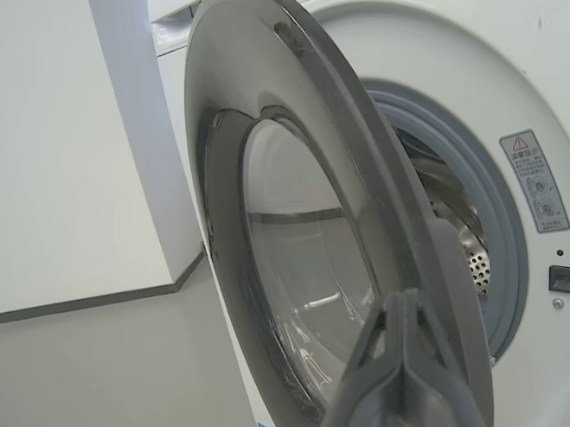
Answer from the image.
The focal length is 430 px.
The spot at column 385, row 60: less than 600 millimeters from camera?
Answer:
Yep.
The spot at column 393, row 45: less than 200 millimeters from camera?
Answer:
Nope.
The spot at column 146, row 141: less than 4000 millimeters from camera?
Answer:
Yep.
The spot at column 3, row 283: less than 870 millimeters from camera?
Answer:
Nope.
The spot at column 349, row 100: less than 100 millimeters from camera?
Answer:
Nope.
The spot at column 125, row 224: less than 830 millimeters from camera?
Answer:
Nope.
